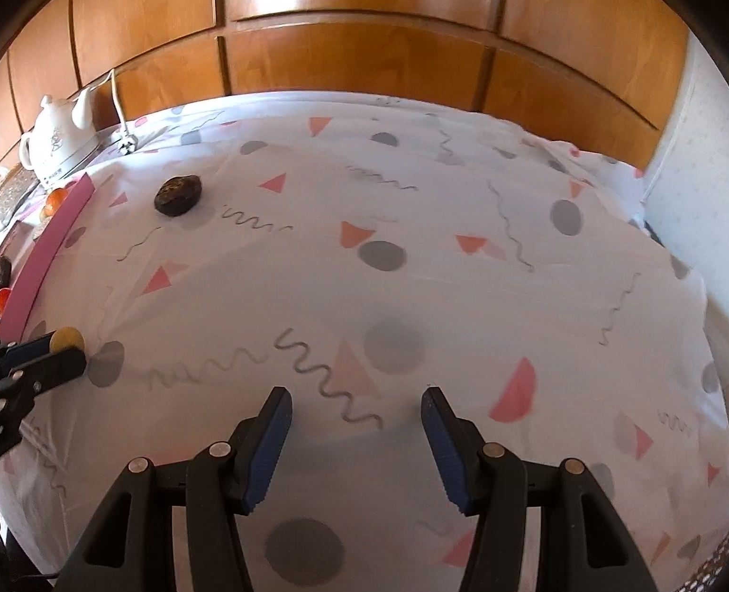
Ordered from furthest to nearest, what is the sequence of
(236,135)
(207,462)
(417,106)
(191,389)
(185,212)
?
(417,106), (236,135), (185,212), (191,389), (207,462)

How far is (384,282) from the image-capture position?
0.170 meters

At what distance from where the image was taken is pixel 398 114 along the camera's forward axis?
335 mm

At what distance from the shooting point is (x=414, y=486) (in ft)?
0.332

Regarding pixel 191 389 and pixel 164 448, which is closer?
pixel 164 448

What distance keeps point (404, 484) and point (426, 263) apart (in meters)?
0.130

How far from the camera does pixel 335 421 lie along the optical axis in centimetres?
11.8

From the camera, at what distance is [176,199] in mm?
191

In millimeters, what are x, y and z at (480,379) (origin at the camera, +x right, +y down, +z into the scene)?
(59, 41, 135)

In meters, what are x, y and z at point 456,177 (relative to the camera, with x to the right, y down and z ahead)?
(0.082, -0.106, 0.236)

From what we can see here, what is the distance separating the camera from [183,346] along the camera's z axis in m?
0.133

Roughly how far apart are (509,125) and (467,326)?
373 mm

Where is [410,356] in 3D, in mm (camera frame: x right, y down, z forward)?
(23, 30, 141)

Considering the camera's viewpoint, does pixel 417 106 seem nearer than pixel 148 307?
No

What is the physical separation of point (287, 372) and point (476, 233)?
6.54 inches

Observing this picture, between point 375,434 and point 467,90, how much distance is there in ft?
1.470

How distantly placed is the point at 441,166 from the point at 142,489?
307mm

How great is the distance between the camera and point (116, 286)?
0.152 meters

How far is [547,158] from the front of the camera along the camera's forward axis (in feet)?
1.063

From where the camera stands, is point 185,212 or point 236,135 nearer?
point 185,212

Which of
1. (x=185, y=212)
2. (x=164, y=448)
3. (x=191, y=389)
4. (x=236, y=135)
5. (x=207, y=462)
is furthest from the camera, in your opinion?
(x=236, y=135)

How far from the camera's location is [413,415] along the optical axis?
12.2 cm
